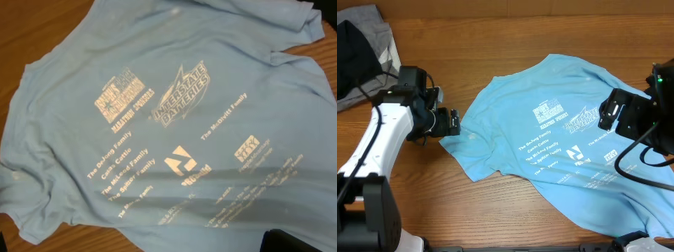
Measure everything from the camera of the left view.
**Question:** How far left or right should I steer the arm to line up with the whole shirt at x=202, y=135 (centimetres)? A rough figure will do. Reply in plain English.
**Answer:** About 11 centimeters right, I think.

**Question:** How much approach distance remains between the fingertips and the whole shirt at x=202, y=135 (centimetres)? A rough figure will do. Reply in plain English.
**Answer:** About 33 centimeters.

